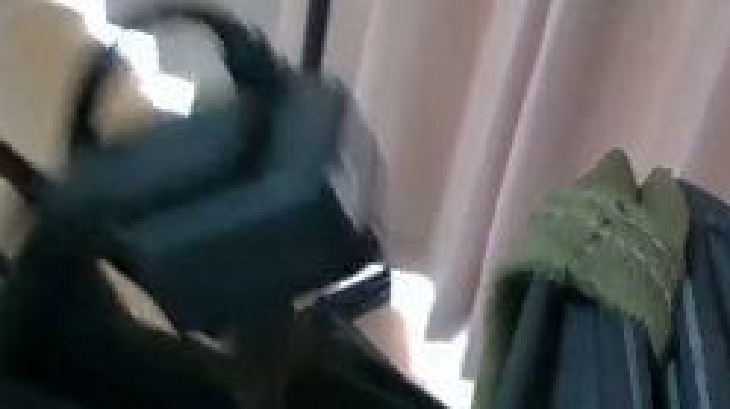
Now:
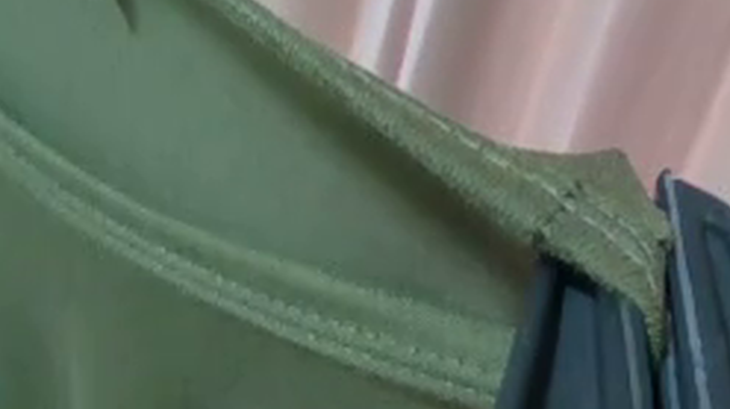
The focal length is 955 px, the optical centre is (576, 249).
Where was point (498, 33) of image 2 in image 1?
out of view
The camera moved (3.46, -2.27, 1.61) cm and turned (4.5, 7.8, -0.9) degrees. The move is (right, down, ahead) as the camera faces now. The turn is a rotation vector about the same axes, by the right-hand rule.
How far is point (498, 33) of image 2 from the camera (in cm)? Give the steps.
In image 1: out of view, so can't triangulate
Depth ≈ 83.2 cm
